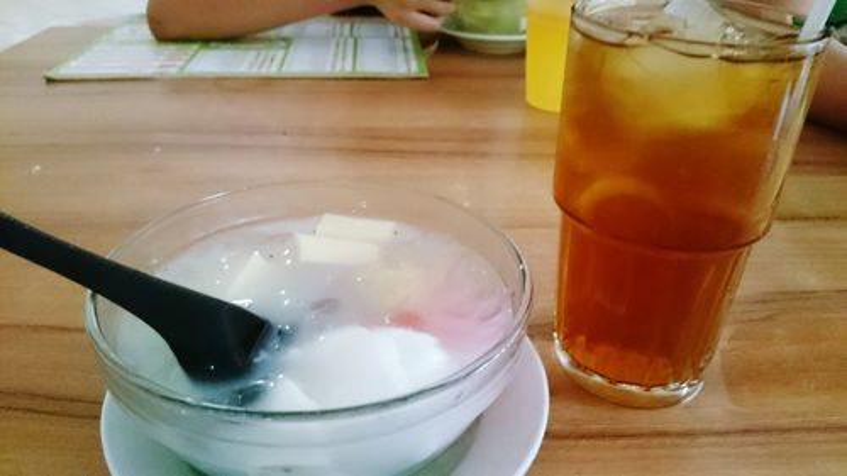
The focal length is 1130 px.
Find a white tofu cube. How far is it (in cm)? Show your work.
Pixel: (334, 249)
Edges: (297, 246), (378, 254)
Apparent size = √((378 - 297)² + (254 - 246)²) = 81 px
Physical size ≈ 3.0 cm
Depth = focal length × physical size / apparent size = 1130 × 3.0 / 81 = 41.9 cm
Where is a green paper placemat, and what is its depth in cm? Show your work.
Pixel: (253, 51)
Edges: (46, 75), (419, 48)
Apparent size = √((419 - 46)² + (75 - 48)²) = 374 px
Physical size ≈ 26.1 cm
Depth = focal length × physical size / apparent size = 1130 × 26.1 / 374 = 78.9 cm
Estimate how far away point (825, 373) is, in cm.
41.3
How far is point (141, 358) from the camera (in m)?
0.366
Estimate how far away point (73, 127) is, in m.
0.632
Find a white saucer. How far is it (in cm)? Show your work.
Pixel: (483, 454)
Edges: (104, 451), (544, 420)
Apparent size = √((544 - 104)² + (451 - 420)²) = 441 px
Physical size ≈ 14.2 cm
Depth = focal length × physical size / apparent size = 1130 × 14.2 / 441 = 36.4 cm
